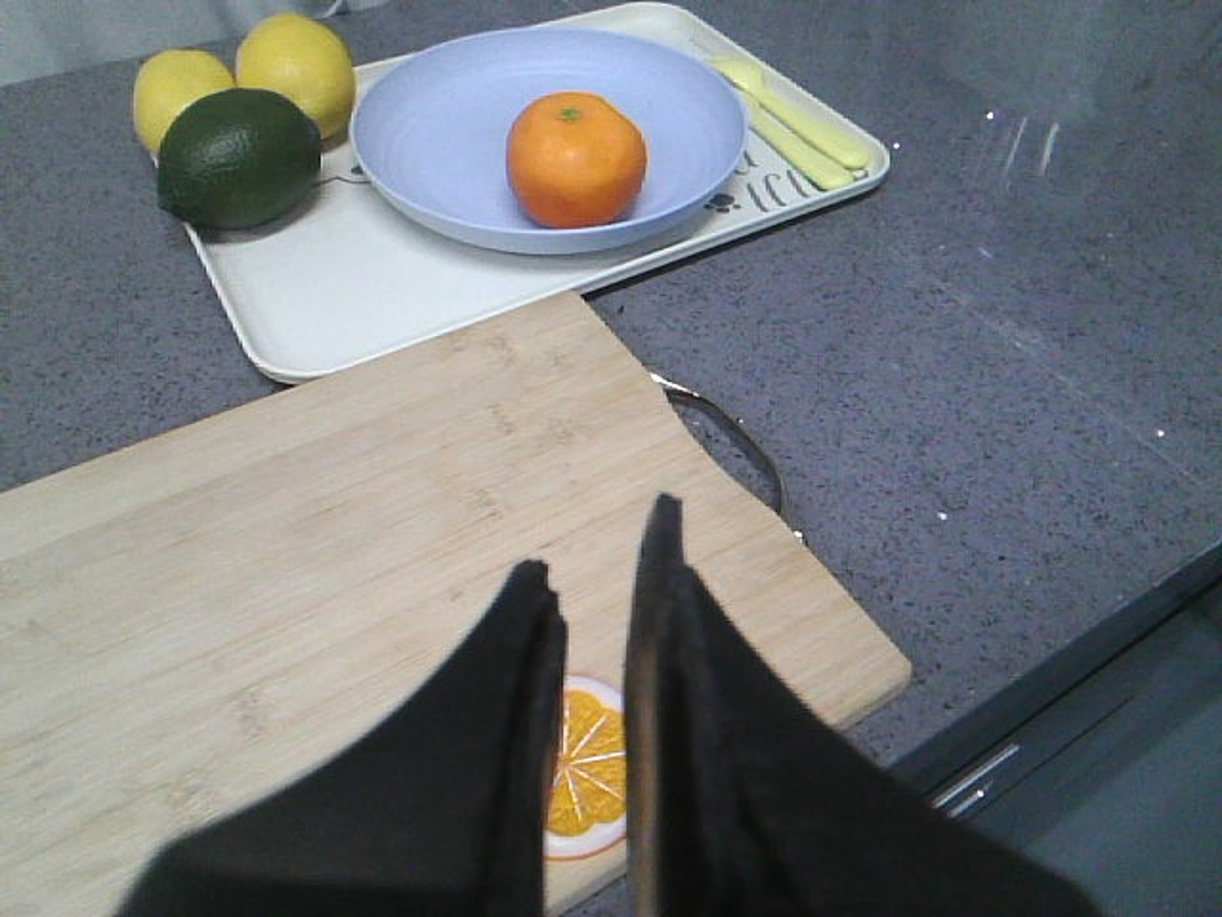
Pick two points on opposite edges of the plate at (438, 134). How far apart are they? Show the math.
Real size ≈ 21.9 cm
Edges: (354, 141), (745, 141)
Apparent size = 745 − 354 = 391 px
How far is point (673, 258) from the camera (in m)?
0.490
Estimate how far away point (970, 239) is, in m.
0.511
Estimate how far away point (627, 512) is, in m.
0.369
